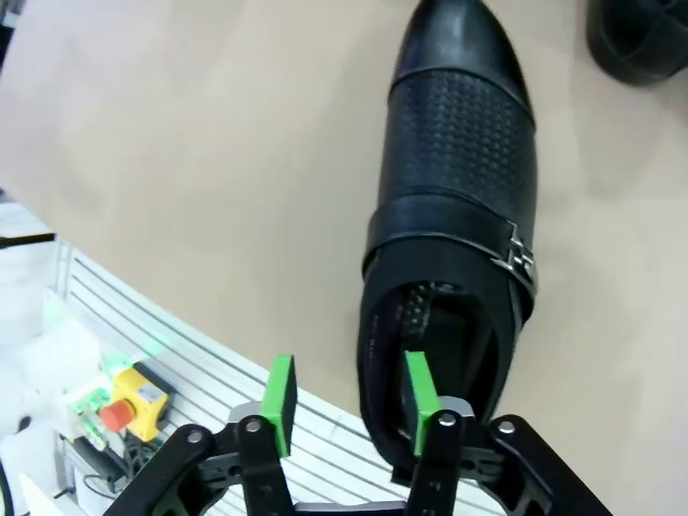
**Which one's nearer, the spare shoe at (636,38) or the point at (57,49)?
[a] the spare shoe at (636,38)
[b] the point at (57,49)**
[a]

**Find the distance between the point at (617,186) and the camera.
[a] 197 mm
[b] 116 mm**
[a]

**how far away is the point at (617,186) from the spare shoe at (636,38)
[a] 39 mm
[b] 95 mm
[c] 60 mm
[d] 25 mm**
[b]

**Using depth, how far is the point at (301,357) from the point at (195,343)?
[a] 541 mm
[b] 258 mm**
[b]

